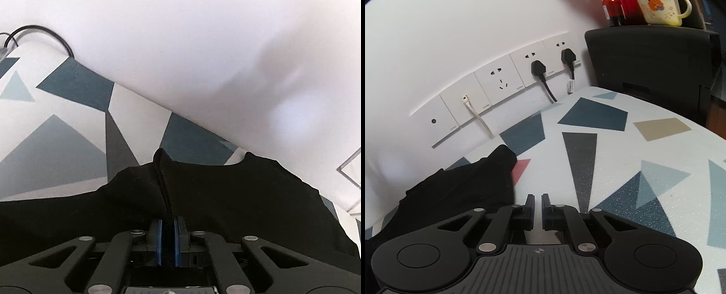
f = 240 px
Measured from the camera, the farther of the point at (100, 22) and the patterned desk at (46, 143) is the point at (100, 22).
The point at (86, 92) lies at roughly 30 cm from the camera.
The straight-line distance between the point at (14, 135) and the point at (86, 92) is 12 cm.
The point at (16, 143) has a depth from the camera of 21 cm.
The distance from the camera to the point at (225, 132) exceeds that to the point at (274, 42) by 10 cm.
In this photo, of the point at (82, 49) and the point at (14, 135), the one closer to the camera is the point at (14, 135).
From the point at (274, 42) to the patterned desk at (46, 143) it is 30 cm.
